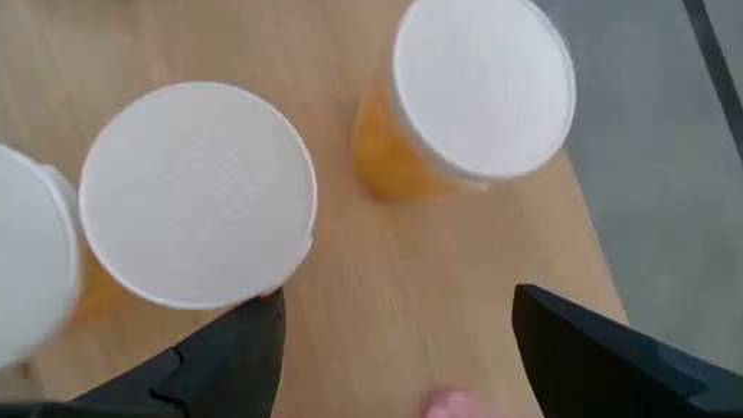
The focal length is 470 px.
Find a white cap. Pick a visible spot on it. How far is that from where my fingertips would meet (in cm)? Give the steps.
Where the fingertips would meet: at (407, 306), depth ≈ 10.9 cm
White cap: at (200, 192), depth ≈ 9.1 cm
Ahead = object depth − fingertip depth = 9.1 − 10.9 = -1.8 cm
Right of the fingertips ≈ -4.2 cm
Down from the fingertips ≈ -2.5 cm
Distance = √(ahead² + right² + down²) = √((-1.8)² + (-4.2)² + (-2.5)²) = 5.2 cm
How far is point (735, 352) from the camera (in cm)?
138.1
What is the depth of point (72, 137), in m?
0.15
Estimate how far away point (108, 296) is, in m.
0.13
